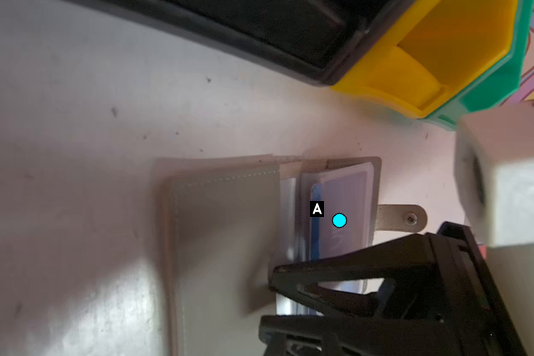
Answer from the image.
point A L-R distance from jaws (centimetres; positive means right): 2.4
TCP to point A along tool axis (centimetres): 9.0
